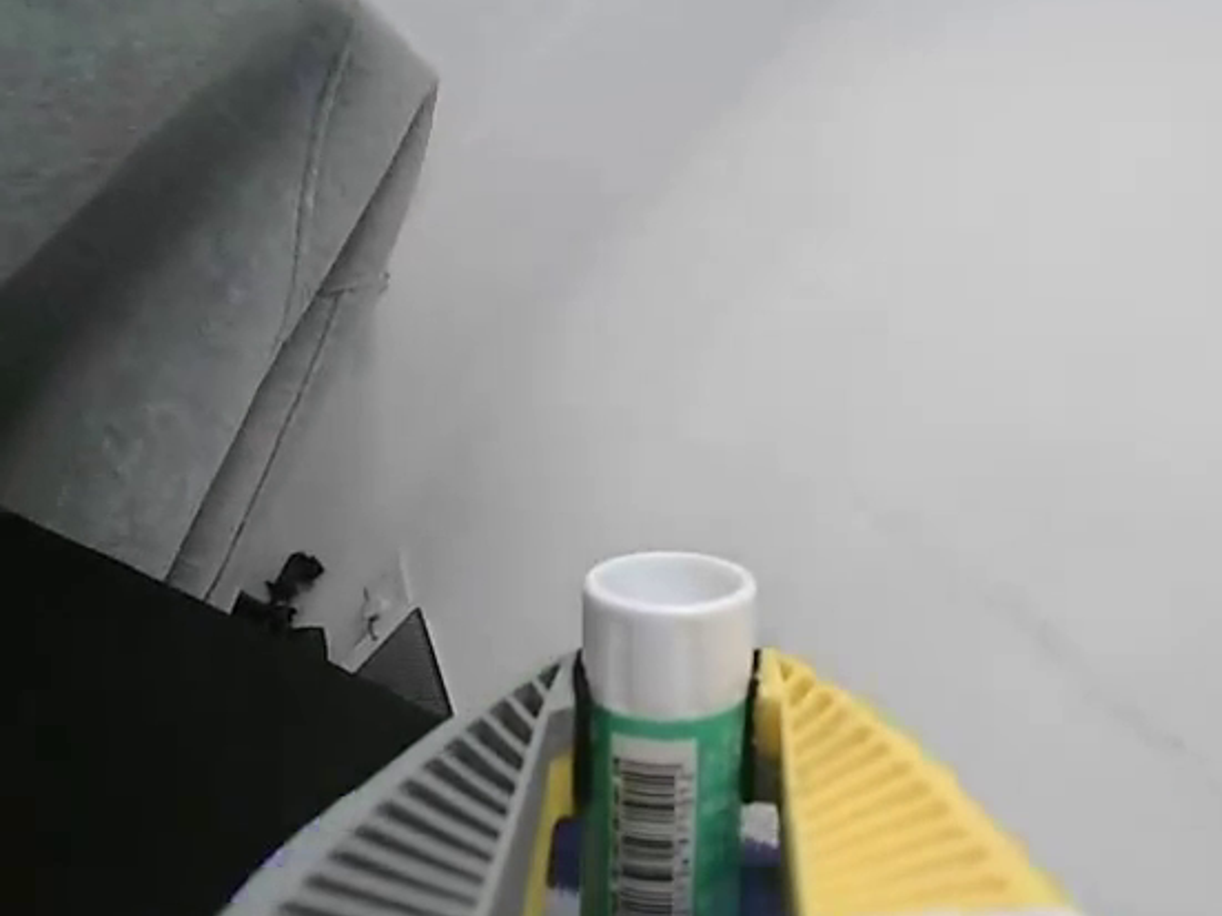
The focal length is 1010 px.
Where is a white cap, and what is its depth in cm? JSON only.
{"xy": [677, 626], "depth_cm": 11.7}
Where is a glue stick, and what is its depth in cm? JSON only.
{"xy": [662, 684], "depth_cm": 11.8}
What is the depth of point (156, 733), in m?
0.32
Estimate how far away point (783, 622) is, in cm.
95.7
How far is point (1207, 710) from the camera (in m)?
0.69
